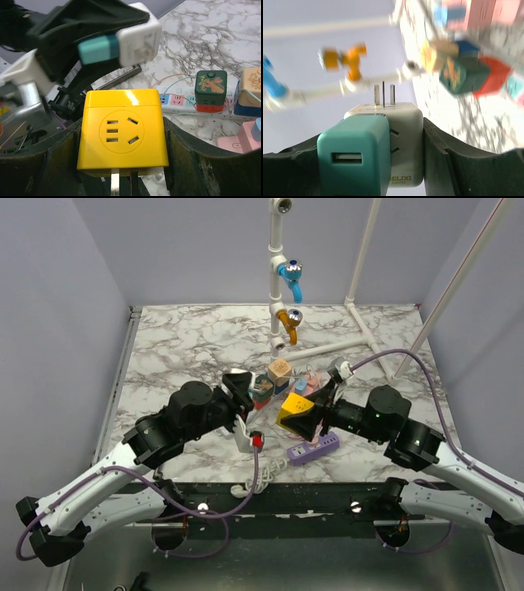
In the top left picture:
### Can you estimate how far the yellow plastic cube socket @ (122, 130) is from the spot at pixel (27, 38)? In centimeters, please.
12.2

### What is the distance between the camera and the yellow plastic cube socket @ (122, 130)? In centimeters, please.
11.0

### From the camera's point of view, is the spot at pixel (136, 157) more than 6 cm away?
Yep

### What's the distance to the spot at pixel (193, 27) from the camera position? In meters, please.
0.618

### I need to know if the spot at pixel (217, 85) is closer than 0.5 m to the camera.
Yep

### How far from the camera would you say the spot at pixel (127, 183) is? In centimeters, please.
41.0

